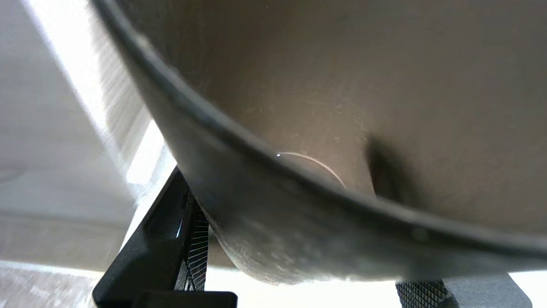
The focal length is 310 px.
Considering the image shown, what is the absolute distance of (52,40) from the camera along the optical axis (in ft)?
0.493

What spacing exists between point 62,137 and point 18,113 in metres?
0.028

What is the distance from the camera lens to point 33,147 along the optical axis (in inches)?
8.79

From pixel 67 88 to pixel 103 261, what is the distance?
0.194 meters

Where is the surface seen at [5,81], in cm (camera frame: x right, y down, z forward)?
(-15.5, -4.2, 17.7)

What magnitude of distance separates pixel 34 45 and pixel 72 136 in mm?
71

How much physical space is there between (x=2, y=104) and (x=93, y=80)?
0.064 meters

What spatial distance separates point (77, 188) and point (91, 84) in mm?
120

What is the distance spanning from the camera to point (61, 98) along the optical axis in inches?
7.25

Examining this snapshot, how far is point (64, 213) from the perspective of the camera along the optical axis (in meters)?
0.296

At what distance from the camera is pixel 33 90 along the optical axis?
181 millimetres

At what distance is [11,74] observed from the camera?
173 millimetres

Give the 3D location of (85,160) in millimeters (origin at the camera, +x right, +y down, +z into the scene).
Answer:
(-142, 5, 230)

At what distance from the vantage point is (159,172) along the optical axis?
267 millimetres

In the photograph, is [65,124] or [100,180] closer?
[65,124]

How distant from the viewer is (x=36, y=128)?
0.678 ft

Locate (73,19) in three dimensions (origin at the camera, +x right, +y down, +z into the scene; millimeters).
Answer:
(-106, -71, 163)

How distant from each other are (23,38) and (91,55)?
0.033m

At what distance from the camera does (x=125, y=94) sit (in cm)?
23.0
